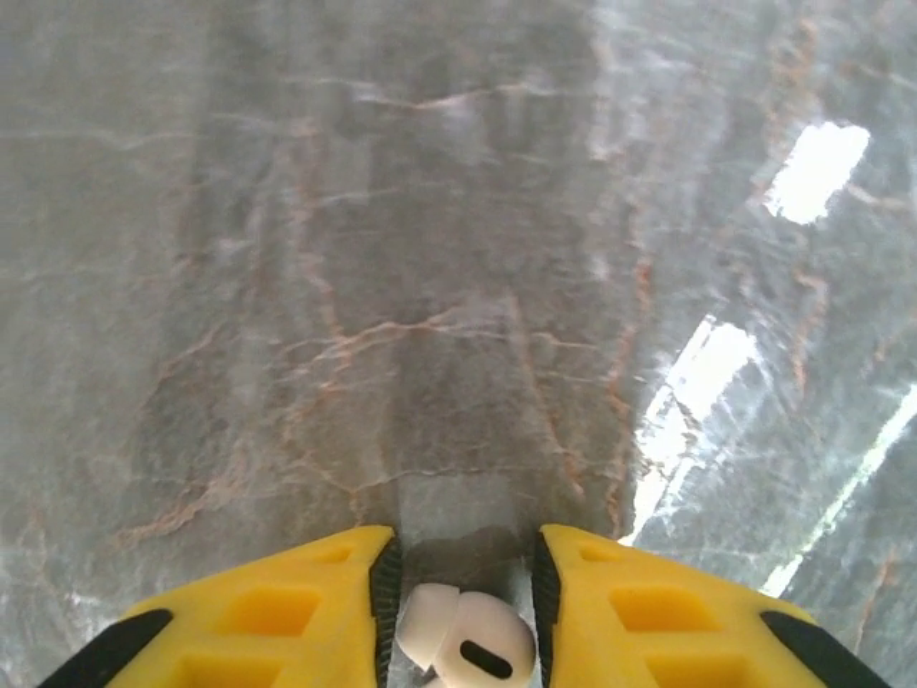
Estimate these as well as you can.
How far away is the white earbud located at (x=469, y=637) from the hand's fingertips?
About 1.3 centimeters from the white earbud located at (x=469, y=637).
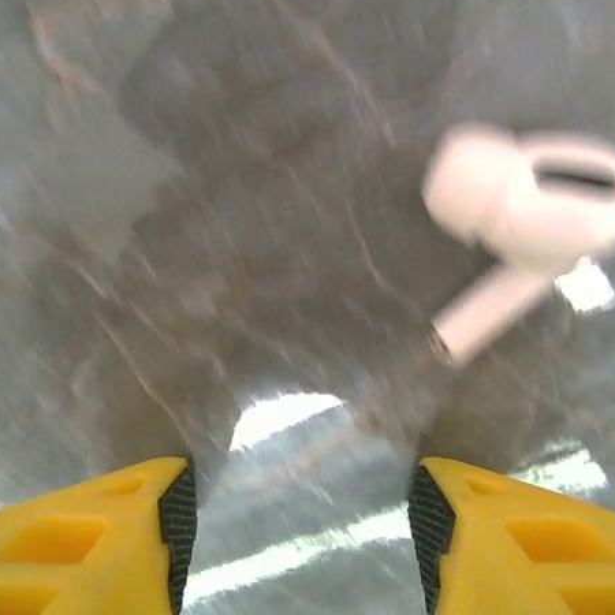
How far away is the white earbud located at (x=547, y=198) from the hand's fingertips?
About 6.2 centimeters from the white earbud located at (x=547, y=198).
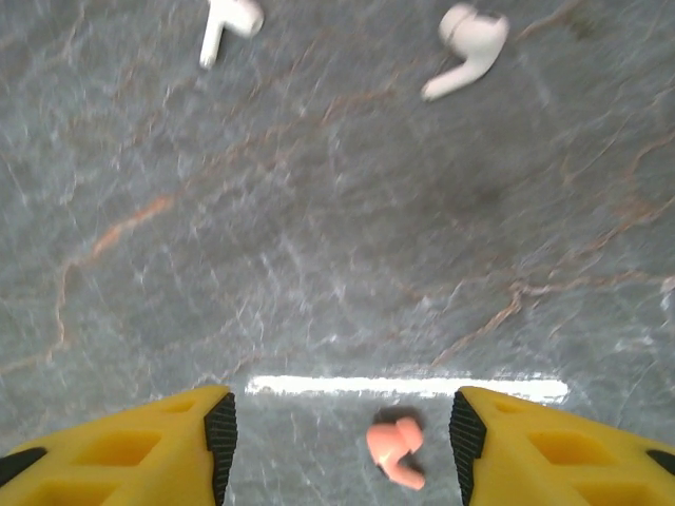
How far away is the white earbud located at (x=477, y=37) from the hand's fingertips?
About 12.0 centimeters from the white earbud located at (x=477, y=37).
